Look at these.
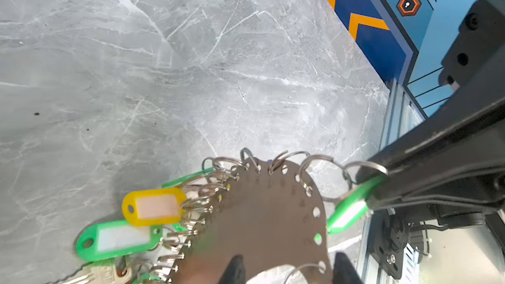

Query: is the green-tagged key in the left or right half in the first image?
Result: left
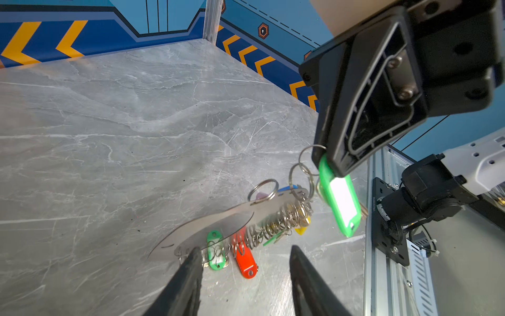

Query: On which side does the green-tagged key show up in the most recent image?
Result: right
